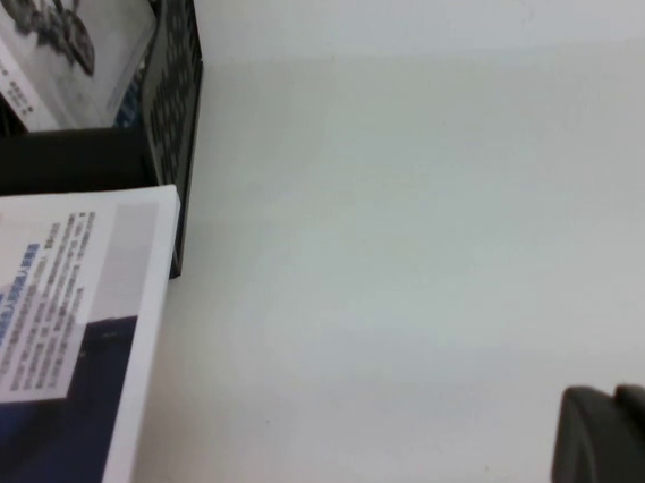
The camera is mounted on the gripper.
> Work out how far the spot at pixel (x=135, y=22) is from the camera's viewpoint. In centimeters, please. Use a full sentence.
The spot at pixel (x=135, y=22) appears at a camera distance of 45.3 cm.
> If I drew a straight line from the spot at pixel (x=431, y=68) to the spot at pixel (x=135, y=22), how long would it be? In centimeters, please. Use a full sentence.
The distance separating the spot at pixel (x=431, y=68) and the spot at pixel (x=135, y=22) is roughly 22.9 cm.
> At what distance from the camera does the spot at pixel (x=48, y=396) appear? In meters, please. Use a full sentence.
Measured from the camera, the spot at pixel (x=48, y=396) is 0.238 m away.
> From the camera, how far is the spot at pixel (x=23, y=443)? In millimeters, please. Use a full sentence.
The estimated depth of the spot at pixel (x=23, y=443) from the camera is 224 mm.
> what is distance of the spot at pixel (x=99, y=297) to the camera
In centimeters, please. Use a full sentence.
From where the picture was taken, the spot at pixel (x=99, y=297) is about 27.4 cm away.
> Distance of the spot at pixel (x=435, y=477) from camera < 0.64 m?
yes
